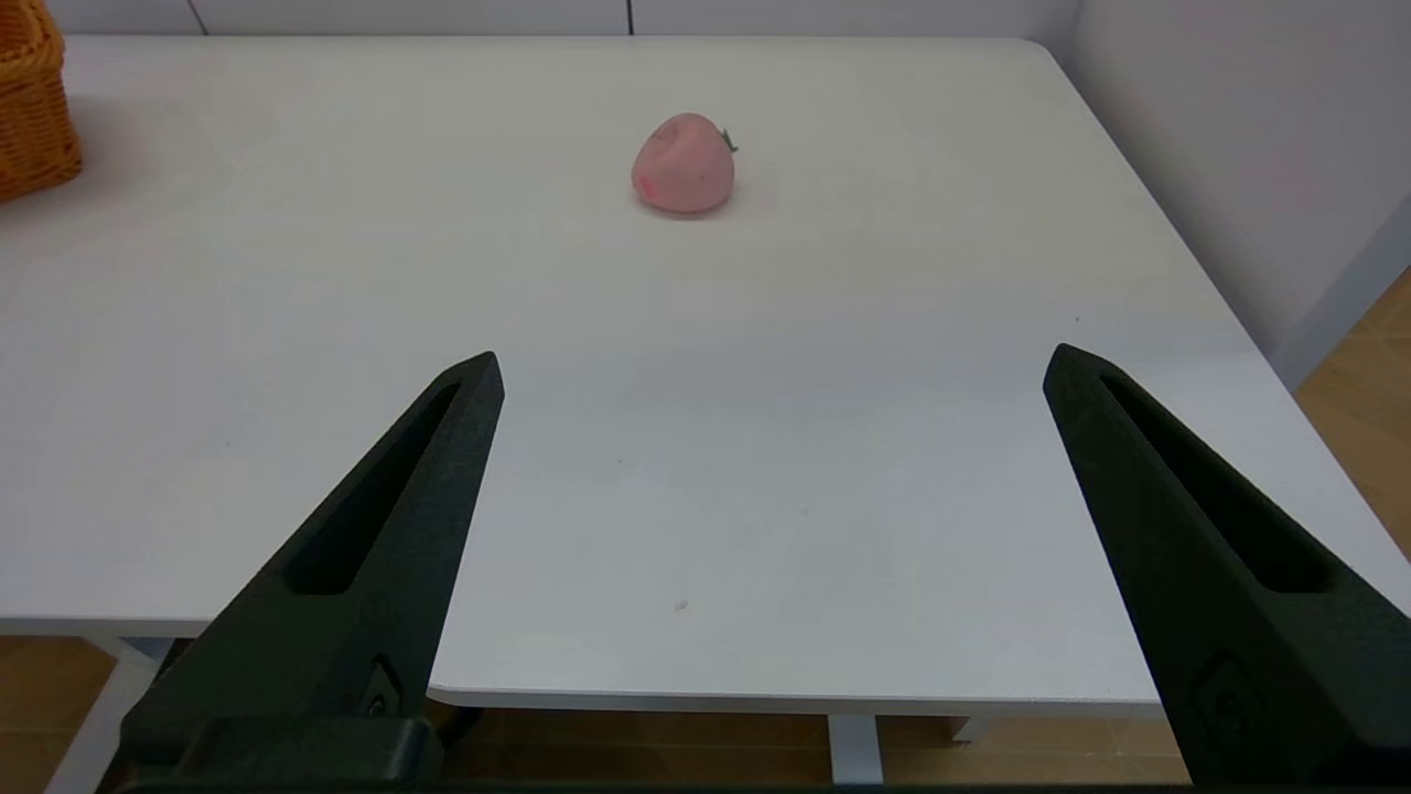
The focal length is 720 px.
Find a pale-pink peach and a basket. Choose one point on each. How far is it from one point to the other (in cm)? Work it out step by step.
Pale-pink peach: at (684, 169), depth ≈ 39.8 cm
Basket: at (41, 161), depth ≈ 41.6 cm
Gap across the image ≈ 39.6 cm
Depth gap = 41.6 - 39.8 = 1.8 cm
Total distance = √(gap across the image² + depth gap²) = √(39.6² + 1.8²) = 39.6 cm
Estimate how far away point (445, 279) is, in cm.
36.9
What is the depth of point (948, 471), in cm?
29.4
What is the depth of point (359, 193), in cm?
42.1
